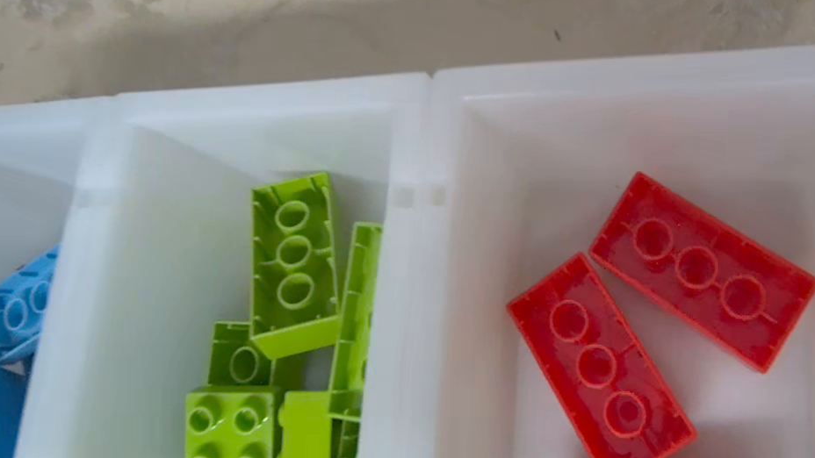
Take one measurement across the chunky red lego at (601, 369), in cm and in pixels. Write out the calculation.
Actual span ≈ 3.1 cm
Edge pixels: (557, 397), (640, 345)
Apparent span = √((640 − 557)² + (397 − 345)²) = 98 px
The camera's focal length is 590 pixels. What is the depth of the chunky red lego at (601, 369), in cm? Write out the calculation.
Distance = focal length × actual span ÷ apparent span = 590 × 3.1 ÷ 98 = 18.7 cm
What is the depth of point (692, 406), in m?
0.20
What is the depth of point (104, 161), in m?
0.20
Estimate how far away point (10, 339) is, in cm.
26.4
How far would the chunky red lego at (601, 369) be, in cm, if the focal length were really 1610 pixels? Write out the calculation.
Distance = focal length × actual span ÷ apparent span = 1610 × 3.1 ÷ 98 = 50.9 cm
